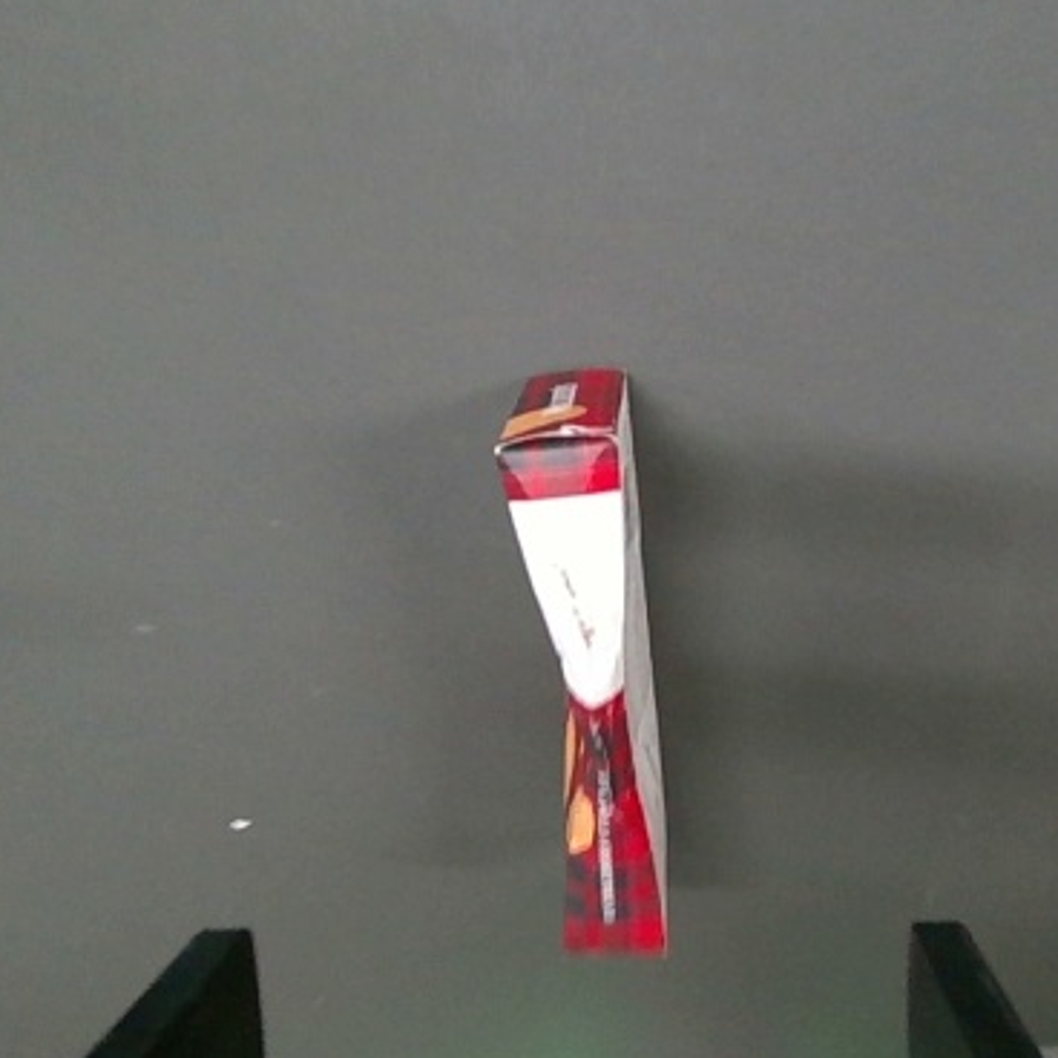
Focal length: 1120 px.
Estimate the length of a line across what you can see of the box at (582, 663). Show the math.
Physical size ≈ 22.6 cm
Edge pixels: (557, 374), (608, 950)
Apparent size = sqrt((608 - 557)^2 + (950 - 374)^2) = 578 px
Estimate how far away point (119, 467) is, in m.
0.477
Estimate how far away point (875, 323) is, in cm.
44.3
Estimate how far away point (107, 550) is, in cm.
49.2
